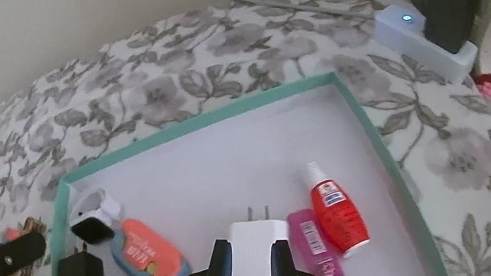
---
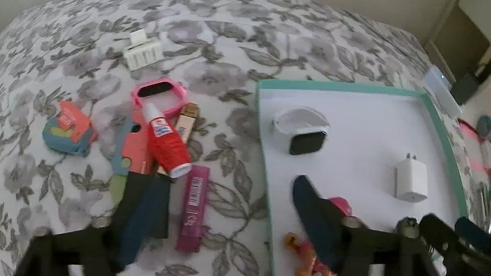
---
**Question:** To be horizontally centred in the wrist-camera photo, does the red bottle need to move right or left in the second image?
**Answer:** right

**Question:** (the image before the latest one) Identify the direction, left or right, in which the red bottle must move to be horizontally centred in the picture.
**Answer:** left

